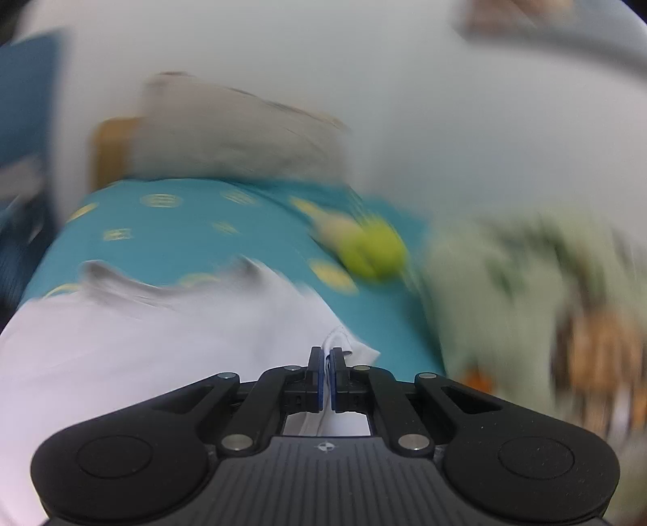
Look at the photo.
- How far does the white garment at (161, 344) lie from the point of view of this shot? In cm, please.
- That's 21 cm.
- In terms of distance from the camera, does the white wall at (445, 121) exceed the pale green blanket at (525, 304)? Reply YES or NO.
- YES.
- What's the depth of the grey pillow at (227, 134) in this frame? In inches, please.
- I'd estimate 27 in.
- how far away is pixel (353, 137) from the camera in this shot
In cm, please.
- Roughly 111 cm from the viewpoint.
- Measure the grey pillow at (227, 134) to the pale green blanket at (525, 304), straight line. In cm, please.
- 76 cm or so.
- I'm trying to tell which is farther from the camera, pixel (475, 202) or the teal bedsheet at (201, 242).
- Looks like pixel (475, 202).
